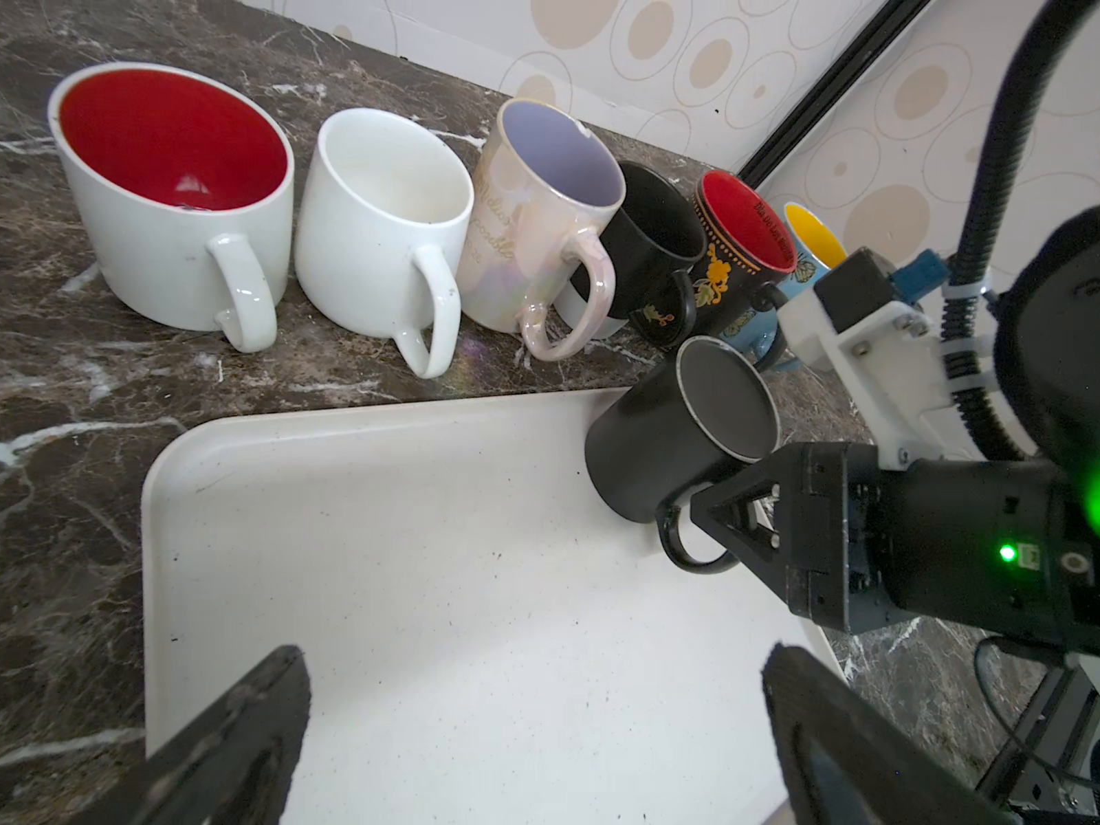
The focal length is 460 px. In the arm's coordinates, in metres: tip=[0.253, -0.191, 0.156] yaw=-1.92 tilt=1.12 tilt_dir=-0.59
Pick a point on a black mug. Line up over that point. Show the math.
Black mug: pixel (694, 425)
Going straight down, the gripper lands at: (385, 718)
Gap right in the picture ≈ 0.118 m
Gap up in the picture ≈ 0.121 m
Picture right, in the arm's axes = (cos(yaw), sin(yaw)) = (cos(-1.92), sin(-1.92)) = (-0.342, -0.940)
Picture up, in the arm's axes = (-sin(yaw), cos(yaw)) = (0.940, -0.342)
Move = gap right × picture right + gap up × picture up = 0.118 × (-0.342, -0.940) + 0.121 × (0.940, -0.342) = (0.073, -0.152) m
Goal = tip + move = (0.253, -0.191) + (0.073, -0.152) = (0.326, -0.343) m
Distance to move = √(0.073² + (-0.152)²) = 0.169 m
Lined up already (within 0.02 m)? 0.169 ≥ 0.02, so no
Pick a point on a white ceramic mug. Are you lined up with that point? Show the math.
White ceramic mug: pixel (176, 156)
Going straight down, the gripper lands at: (385, 718)
Gap right in the picture ≈ -0.154 m
Gap up in the picture ≈ 0.224 m
Picture right, in the arm's axes = (cos(yaw), sin(yaw)) = (cos(-1.92), sin(-1.92)) = (-0.342, -0.940)
Picture up, in the arm's axes = (-sin(yaw), cos(yaw)) = (0.940, -0.342)
Move = gap right × picture right + gap up × picture up = -0.154 × (-0.342, -0.940) + 0.224 × (0.940, -0.342) = (0.263, 0.068) m
Goal = tip + move = (0.253, -0.191) + (0.263, 0.068) = (0.516, -0.123) m
Distance to move = √(0.263² + 0.068²) = 0.272 m
Lined up (within 0.02 m)? 0.272 ≥ 0.02, so no
